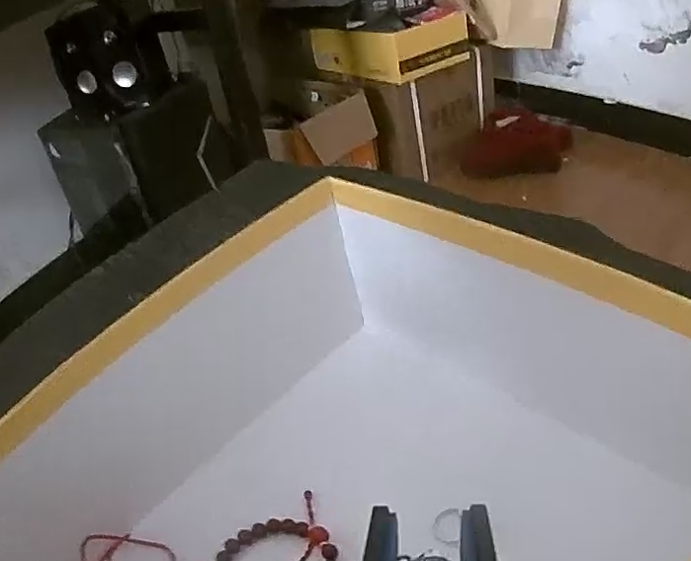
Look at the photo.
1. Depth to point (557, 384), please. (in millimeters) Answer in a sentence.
In this image, the depth of point (557, 384) is roughly 271 mm.
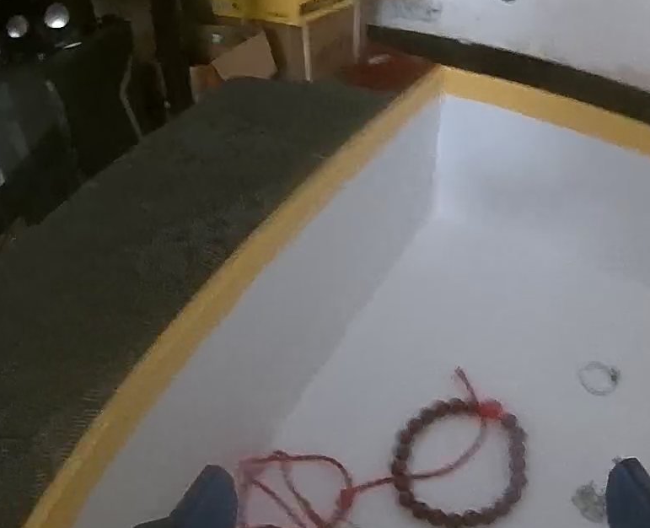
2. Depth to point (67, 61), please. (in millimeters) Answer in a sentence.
In this image, the depth of point (67, 61) is roughly 783 mm.
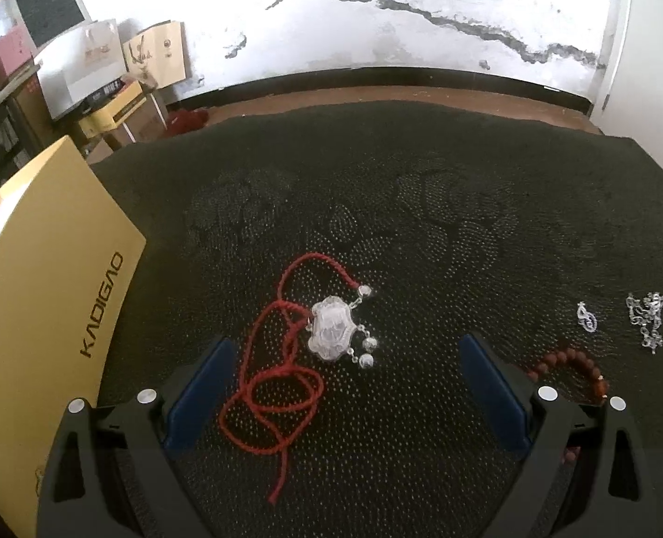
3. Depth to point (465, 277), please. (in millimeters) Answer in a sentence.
In this image, the depth of point (465, 277) is roughly 146 mm.
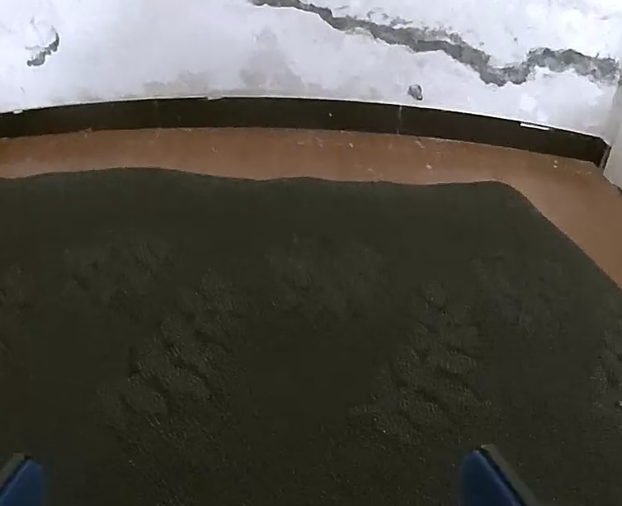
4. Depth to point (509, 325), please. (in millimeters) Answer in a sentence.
In this image, the depth of point (509, 325) is roughly 347 mm.
